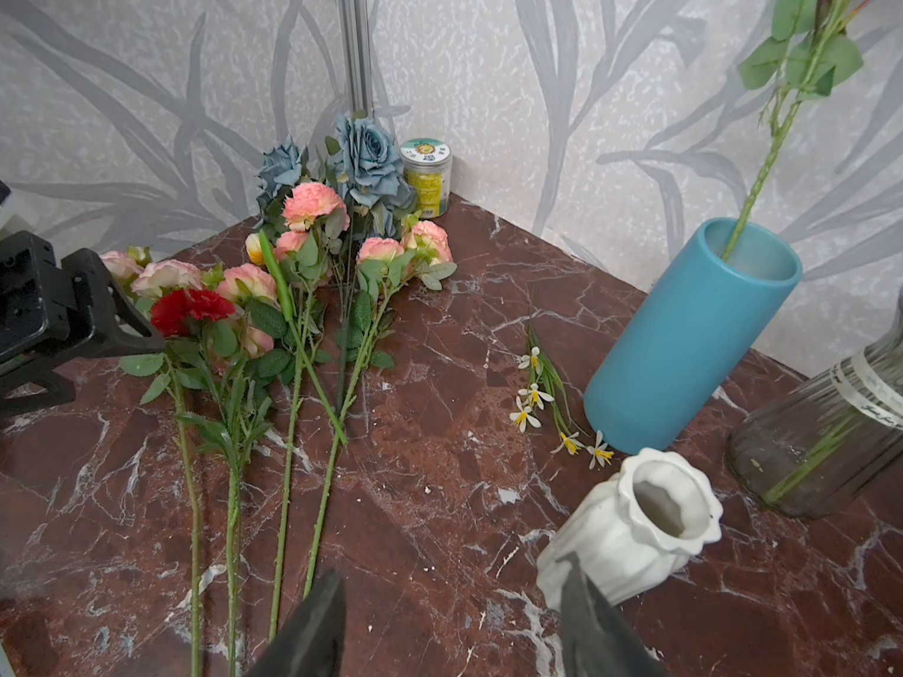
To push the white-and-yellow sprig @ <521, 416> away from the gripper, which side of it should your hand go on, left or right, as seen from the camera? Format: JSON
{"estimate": "left"}

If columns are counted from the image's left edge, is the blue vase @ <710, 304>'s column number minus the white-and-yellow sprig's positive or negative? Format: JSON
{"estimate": "positive"}

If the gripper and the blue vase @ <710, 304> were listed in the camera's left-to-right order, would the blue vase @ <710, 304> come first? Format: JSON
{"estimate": "no"}

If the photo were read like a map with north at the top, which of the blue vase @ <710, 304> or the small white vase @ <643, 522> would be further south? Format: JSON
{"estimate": "the small white vase"}

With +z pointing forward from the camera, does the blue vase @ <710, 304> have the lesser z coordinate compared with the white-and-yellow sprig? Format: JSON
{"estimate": "yes"}

